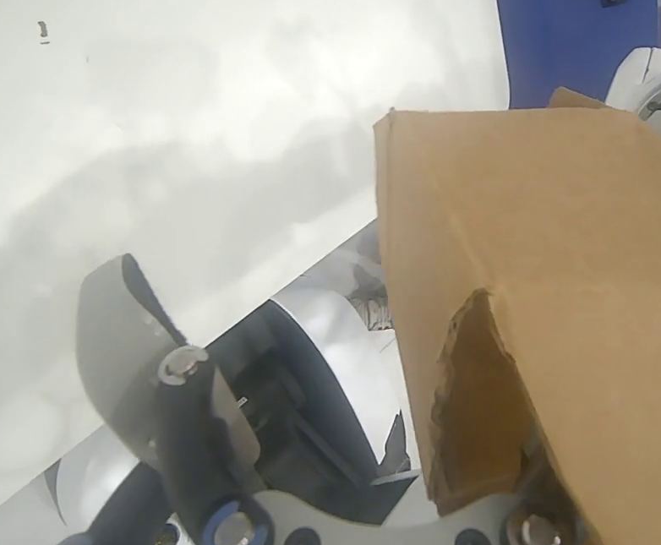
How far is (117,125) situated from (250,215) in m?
0.102

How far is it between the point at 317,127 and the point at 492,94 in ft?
1.023

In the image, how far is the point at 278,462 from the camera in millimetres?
767

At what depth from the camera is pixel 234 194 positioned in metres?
0.310

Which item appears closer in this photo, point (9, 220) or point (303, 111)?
point (9, 220)

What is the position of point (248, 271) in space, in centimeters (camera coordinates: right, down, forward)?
(-6.3, -0.1, 32.5)

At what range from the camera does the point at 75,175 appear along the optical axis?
0.811 ft

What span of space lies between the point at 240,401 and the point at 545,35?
79.0 cm

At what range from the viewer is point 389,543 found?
0.057 metres

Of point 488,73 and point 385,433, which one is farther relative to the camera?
point 385,433

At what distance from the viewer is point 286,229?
34.2cm

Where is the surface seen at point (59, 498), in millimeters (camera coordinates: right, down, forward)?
(-380, 318, 603)

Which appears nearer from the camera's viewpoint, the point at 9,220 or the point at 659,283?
the point at 659,283

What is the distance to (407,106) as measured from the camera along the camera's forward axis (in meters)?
0.419

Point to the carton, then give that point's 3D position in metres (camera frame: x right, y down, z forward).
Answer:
(629, 297), at (0.056, 0.005, 0.068)

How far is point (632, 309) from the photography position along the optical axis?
67 millimetres

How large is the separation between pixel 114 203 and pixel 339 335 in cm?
59.7

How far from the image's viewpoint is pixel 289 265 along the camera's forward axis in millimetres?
349
